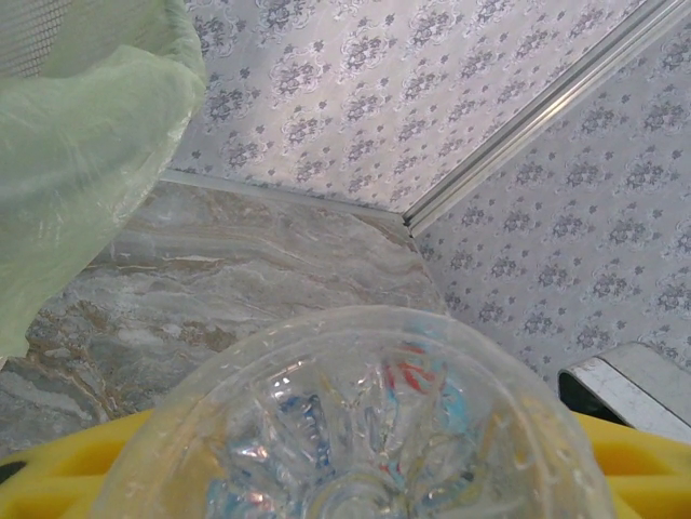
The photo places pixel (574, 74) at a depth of 68 cm.
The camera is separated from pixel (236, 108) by 50 cm.
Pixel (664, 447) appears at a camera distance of 7 cm.
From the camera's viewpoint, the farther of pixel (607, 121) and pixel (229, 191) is pixel (607, 121).
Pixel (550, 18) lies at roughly 57 cm from the camera.
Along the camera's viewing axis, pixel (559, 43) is 62 cm out.
